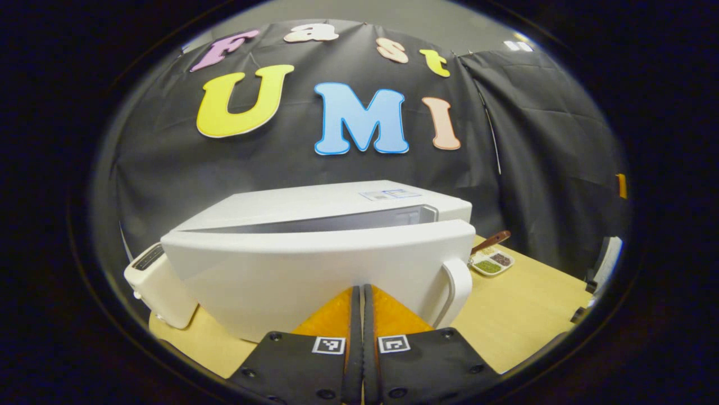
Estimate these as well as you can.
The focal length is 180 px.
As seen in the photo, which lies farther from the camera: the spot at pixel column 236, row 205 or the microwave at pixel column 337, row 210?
The spot at pixel column 236, row 205 sits farther back.
